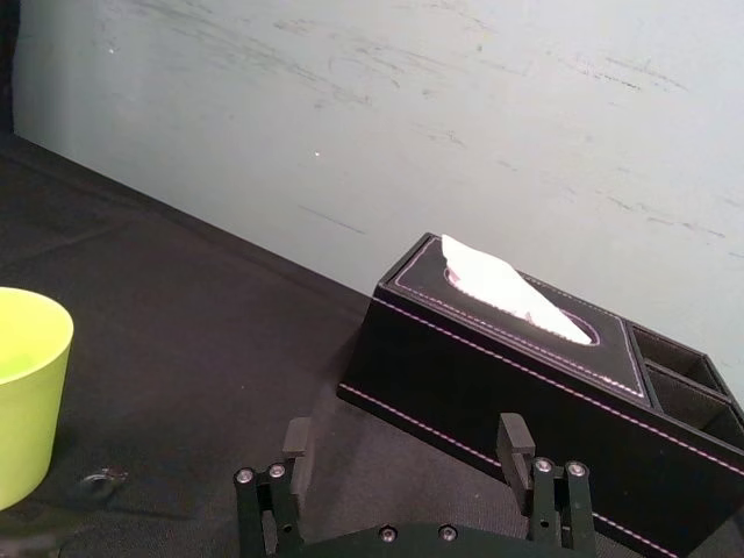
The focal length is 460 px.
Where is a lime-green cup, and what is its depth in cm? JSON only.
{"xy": [27, 395], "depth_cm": 16.8}
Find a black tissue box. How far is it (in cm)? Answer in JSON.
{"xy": [530, 391], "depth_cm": 26.8}
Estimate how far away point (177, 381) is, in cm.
28.8
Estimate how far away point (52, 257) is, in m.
0.353
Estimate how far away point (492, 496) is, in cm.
28.7
